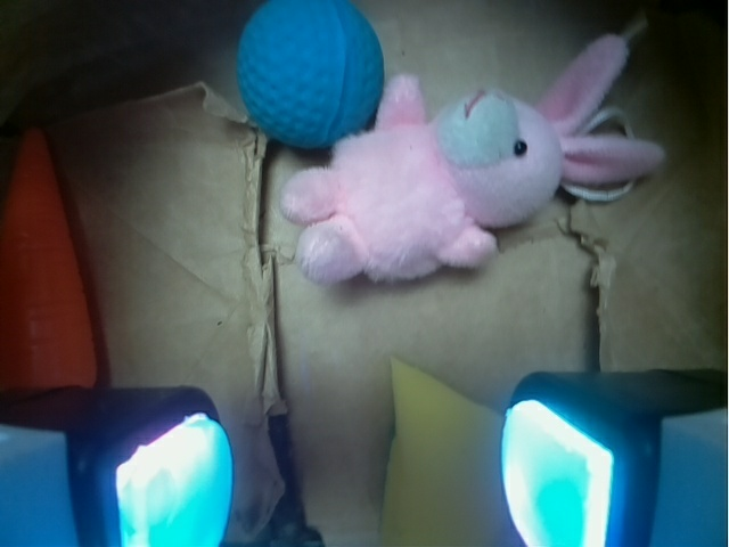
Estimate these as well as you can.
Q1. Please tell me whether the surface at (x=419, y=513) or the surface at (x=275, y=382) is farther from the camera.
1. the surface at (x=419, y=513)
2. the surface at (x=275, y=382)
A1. 2

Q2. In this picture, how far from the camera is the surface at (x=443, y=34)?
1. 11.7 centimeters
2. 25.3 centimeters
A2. 1

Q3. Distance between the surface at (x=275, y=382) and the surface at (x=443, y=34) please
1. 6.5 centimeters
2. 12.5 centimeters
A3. 2

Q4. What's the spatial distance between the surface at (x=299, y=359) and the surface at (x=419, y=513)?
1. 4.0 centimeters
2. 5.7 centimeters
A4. 2

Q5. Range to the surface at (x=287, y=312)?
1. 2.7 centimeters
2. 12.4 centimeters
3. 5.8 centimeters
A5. 2

